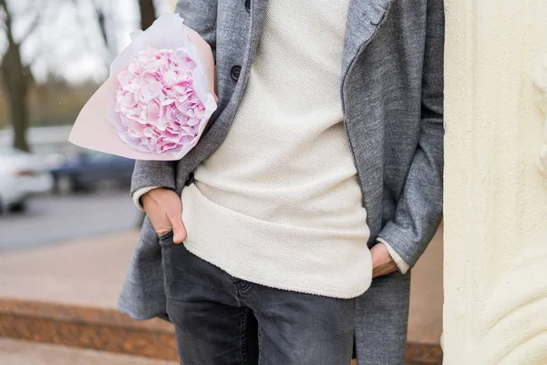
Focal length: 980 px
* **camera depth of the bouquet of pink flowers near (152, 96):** 1.74 m
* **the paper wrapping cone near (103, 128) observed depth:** 1.81 m
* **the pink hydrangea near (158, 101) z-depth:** 1.74 m
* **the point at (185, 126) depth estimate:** 1.74 m
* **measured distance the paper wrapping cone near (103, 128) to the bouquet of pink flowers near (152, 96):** 0.13 m
